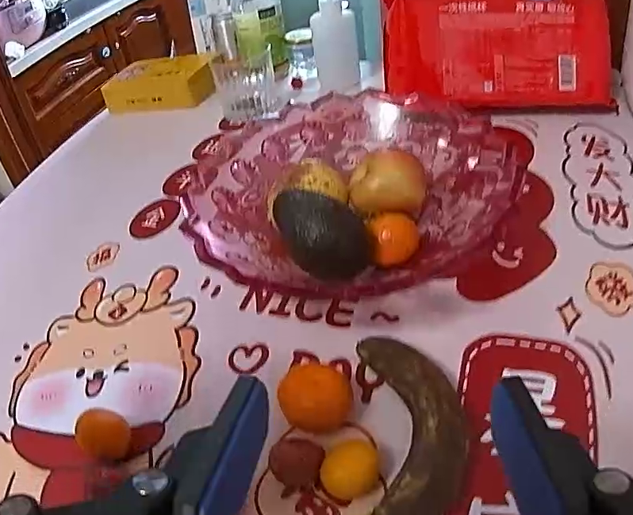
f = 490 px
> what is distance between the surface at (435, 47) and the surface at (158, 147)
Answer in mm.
about 368 mm
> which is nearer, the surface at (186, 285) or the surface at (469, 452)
the surface at (469, 452)
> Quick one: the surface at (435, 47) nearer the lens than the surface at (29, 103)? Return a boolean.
true
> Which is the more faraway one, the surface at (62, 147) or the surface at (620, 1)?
the surface at (62, 147)
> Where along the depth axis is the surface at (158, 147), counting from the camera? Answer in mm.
about 604 mm
